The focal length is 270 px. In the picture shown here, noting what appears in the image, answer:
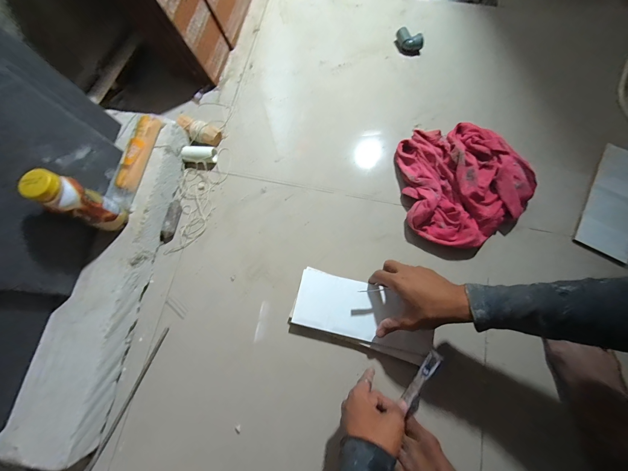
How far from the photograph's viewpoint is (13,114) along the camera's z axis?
0.344 meters

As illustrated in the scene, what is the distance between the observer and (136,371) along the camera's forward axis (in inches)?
19.16

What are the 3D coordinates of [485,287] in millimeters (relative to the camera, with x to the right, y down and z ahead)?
(240, 73, 373)

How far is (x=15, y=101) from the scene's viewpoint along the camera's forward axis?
1.136 feet

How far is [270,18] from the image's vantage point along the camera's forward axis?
0.681 metres

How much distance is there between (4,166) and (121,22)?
1.139 feet

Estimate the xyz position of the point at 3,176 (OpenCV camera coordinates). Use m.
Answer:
(-0.398, -0.076, 0.341)

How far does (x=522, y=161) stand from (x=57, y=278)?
0.828 meters

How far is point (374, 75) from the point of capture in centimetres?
64.5

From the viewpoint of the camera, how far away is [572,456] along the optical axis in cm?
40.6

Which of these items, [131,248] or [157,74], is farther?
[157,74]

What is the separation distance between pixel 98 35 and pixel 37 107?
242mm

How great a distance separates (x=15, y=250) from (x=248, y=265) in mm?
322

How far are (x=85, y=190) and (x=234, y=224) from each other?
235 mm

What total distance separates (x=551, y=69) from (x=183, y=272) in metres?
1.033

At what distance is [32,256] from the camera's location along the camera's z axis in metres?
0.381

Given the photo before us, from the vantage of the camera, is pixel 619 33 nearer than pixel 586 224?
No

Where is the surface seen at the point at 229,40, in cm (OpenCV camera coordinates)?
(-19.9, -46.0, 63.1)

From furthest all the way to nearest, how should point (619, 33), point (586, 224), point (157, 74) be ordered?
point (619, 33), point (157, 74), point (586, 224)

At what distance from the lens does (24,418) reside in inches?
15.26

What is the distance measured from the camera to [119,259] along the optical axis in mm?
453

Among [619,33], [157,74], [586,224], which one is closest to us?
[586,224]

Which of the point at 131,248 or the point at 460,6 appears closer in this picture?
the point at 131,248
